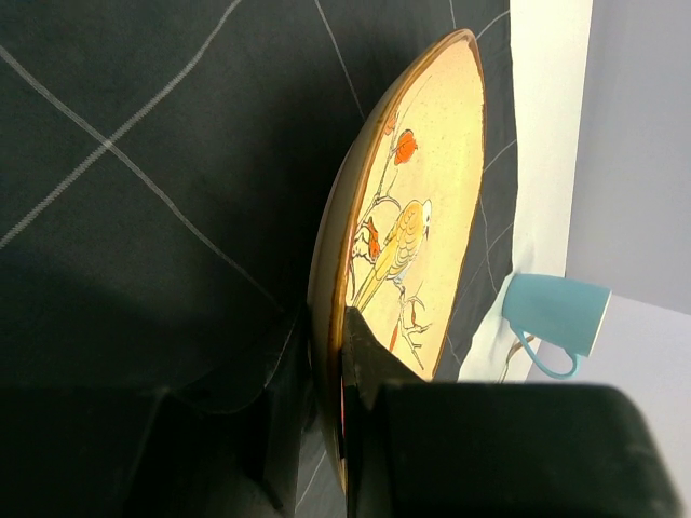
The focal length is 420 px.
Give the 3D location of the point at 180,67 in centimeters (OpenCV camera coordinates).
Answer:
(-4.0, -4.9, 10.4)

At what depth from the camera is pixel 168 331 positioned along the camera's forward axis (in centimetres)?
12.2

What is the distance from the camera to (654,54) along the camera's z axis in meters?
0.513

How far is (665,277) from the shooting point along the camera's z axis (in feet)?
2.667

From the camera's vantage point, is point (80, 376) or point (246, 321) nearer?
point (80, 376)

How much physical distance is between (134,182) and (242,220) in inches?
1.51

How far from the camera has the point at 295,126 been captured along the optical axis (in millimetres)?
142

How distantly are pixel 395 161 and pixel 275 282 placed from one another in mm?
65

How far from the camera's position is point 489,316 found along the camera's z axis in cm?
46.5

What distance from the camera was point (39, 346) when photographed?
0.311 feet

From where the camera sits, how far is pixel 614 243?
2.670 feet

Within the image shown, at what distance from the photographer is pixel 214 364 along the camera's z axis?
140mm

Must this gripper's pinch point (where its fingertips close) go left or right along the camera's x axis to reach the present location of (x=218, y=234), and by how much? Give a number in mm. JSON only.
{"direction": "left", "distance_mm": 32}

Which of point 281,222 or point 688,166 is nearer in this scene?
point 281,222

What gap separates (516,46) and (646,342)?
84.0cm

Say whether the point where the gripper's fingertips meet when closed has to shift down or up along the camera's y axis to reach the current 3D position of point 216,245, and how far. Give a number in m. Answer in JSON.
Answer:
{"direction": "up", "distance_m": 0.023}

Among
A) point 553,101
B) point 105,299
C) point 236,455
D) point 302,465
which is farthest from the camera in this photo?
point 553,101

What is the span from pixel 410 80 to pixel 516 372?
712mm

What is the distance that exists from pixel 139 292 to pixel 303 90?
3.29 inches

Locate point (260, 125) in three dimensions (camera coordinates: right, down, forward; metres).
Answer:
(-0.025, -0.043, 0.130)

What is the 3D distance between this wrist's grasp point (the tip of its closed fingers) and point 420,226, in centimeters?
8.6

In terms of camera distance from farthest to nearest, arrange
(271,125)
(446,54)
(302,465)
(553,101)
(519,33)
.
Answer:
(553,101)
(519,33)
(302,465)
(446,54)
(271,125)

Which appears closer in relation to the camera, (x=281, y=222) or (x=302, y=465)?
(x=281, y=222)

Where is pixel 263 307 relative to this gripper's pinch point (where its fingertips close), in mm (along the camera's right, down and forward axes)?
(-22, -2, 4)

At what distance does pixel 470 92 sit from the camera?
19.6 centimetres

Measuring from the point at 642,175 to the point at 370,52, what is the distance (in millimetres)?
679

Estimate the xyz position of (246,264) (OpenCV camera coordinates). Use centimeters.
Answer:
(-3.1, 0.0, 14.1)
